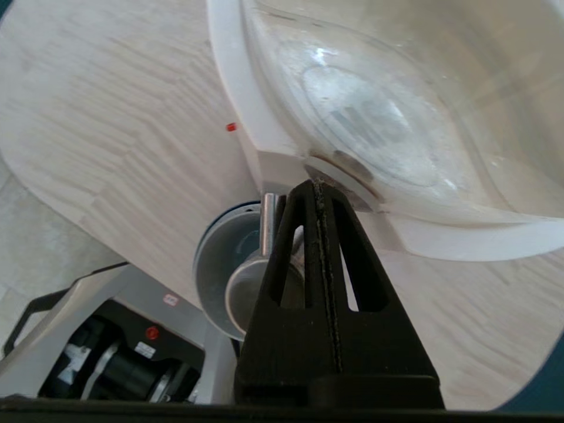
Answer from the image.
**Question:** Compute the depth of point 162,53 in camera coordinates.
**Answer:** 36 cm.

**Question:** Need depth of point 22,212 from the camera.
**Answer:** 117 cm.

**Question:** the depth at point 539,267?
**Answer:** 35 cm.

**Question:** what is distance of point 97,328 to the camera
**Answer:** 92 cm.

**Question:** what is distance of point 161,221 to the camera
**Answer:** 36 cm.

